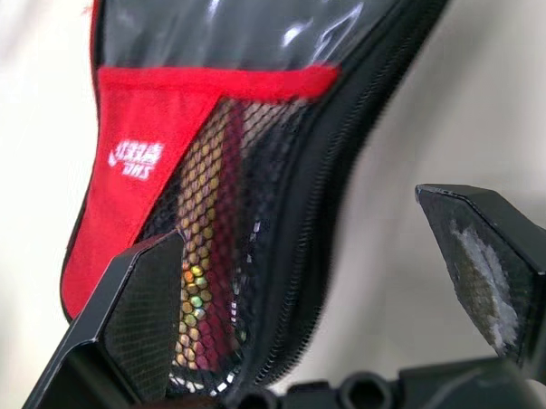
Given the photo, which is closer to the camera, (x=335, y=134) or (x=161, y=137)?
(x=335, y=134)

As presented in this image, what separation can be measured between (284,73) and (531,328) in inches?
3.81

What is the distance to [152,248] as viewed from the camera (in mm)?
84

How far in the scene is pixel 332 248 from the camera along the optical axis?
0.122 metres

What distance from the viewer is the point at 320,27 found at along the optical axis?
0.118 m

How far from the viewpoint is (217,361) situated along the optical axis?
0.108m

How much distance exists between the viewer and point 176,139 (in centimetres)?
13.9

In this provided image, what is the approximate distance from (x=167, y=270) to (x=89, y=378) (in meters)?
0.032

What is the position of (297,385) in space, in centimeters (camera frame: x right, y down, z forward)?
(0.4, 3.2, 6.2)

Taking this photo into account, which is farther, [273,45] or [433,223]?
[273,45]

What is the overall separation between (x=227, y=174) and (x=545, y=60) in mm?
107

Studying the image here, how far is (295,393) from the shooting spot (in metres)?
0.057

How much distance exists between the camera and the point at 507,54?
0.376ft

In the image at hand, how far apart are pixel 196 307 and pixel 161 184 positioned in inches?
1.97

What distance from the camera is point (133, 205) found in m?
0.147

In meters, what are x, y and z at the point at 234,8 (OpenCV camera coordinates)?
(-0.015, -0.078, 0.141)

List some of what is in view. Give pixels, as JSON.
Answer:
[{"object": "mesh pocket", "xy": [217, 260]}]

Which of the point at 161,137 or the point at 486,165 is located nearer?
the point at 486,165
